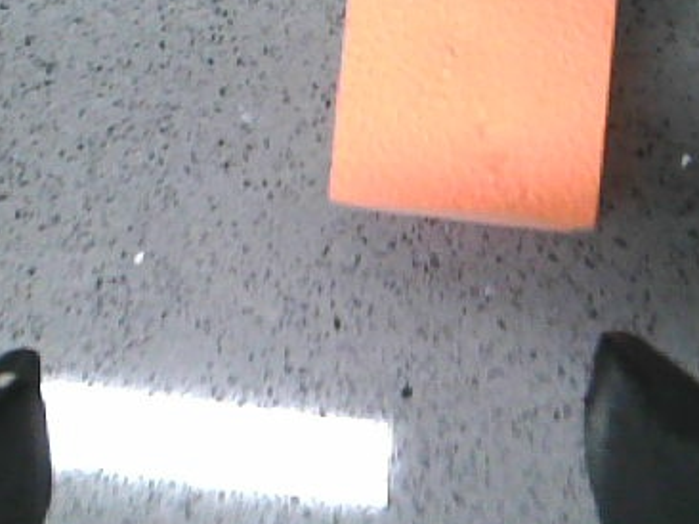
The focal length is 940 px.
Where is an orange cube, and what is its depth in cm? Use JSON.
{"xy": [476, 52], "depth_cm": 21.1}
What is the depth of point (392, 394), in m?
0.27
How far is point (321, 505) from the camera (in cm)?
26.7
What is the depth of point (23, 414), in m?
0.10
